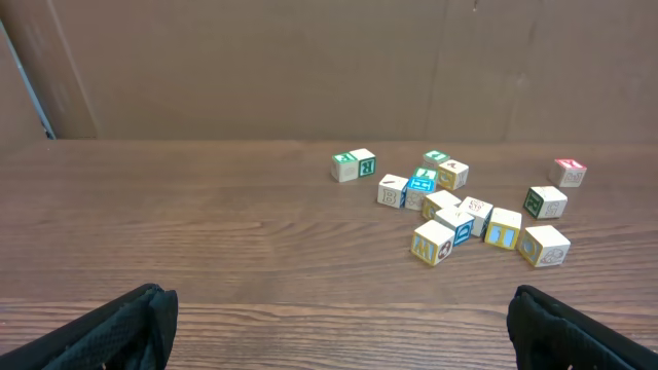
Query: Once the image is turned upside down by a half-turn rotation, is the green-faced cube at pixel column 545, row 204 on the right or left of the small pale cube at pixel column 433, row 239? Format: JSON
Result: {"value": "left"}
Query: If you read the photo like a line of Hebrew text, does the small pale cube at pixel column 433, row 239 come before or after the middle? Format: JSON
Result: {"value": "before"}
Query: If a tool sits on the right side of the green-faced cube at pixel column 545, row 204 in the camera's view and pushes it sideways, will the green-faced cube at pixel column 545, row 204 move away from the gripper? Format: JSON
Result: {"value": "no"}
